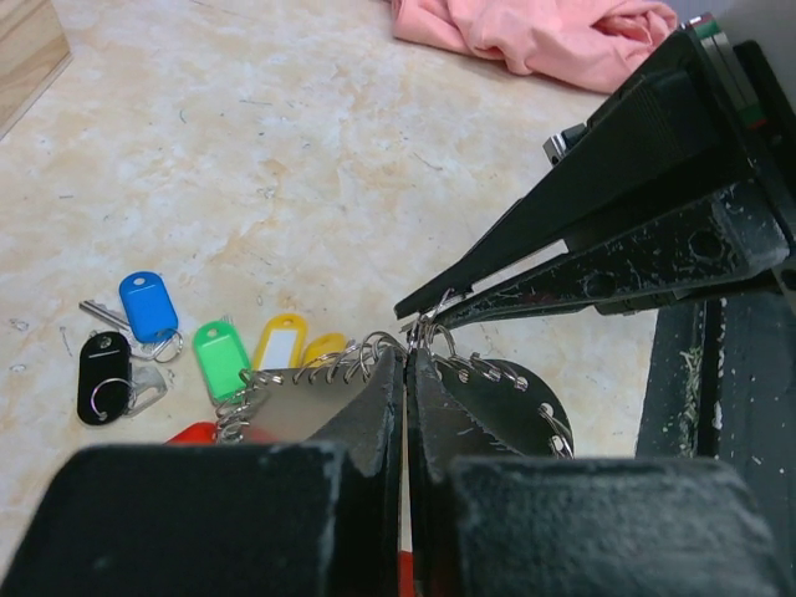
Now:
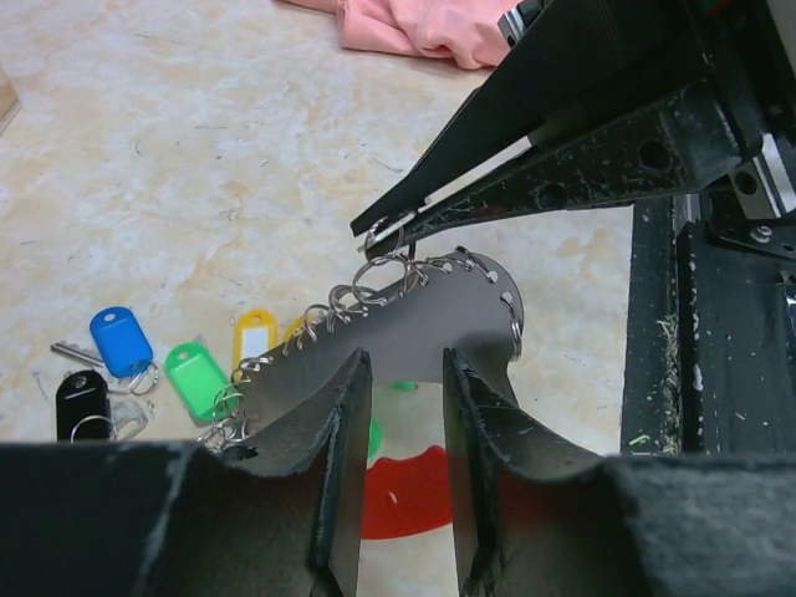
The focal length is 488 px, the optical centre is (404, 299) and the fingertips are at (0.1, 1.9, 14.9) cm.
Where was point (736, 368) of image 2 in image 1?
[758, 411]
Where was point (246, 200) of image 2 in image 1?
[284, 180]
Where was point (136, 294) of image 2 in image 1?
[167, 261]
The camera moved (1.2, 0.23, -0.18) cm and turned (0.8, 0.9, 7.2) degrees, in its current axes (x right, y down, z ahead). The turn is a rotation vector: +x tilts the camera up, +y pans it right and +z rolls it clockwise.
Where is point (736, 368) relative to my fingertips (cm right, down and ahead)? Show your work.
Match in image 1: (758, 411)
Lens distortion: small
Corrected for the turn = (758, 411) rotated by (-0.8, -0.9, -7.2) degrees = (759, 372)
Disparity in x = 759 - 736 = 23 px
Pixels from centre = 759 - 404 = 355 px
Depth = (focal length * move right - pixels from centre * move ahead) / disparity = (488 * 1.2 - 355 * (-0.18)) / 23 = (585.6 - (-63.9)) / 23 = 649.5 / 23 = 28.2 cm
Right of the camera: about 19.5 cm
Down from the camera: about 4.1 cm
Offset = (right, down, depth) - fingertips = (19.5, 4.1, 28.2) - (0.1, 1.9, 14.9) = (19.4, 2.2, 13.3) cm
If I closed now, would that point be between the fingertips? no
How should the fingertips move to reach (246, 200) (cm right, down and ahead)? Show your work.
Match in image 1: (284, 180)
Lens distortion: small
Corrected for the turn = (284, 180) rotated by (-0.8, -0.9, -7.2) degrees = (263, 203)
Disparity in x = 263 - 246 = 17 px
Pixels from centre = 263 - 404 = -141 px
Depth = (focal length * move right - pixels from centre * move ahead) / disparity = (488 * 1.2 - (-141) * (-0.18)) / 17 = (585.6 - 25.38) / 17 = 560.22 / 17 = 33.0 cm
Right of the camera = (x - centre x) * depth / focal length = (246 - 404) * 33.0 / 488 = -10.7 cm
Down from the camera = (y - centre y) * depth / focal length = (200 - 299) * 33.0 / 488 = -6.7 cm
Offset = (right, down, depth) - fingertips = (-10.7, -6.7, 33.0) - (0.1, 1.9, 14.9) = (-10.8, -8.6, 18.1) cm
If I closed now, would that point be between the fingertips? no
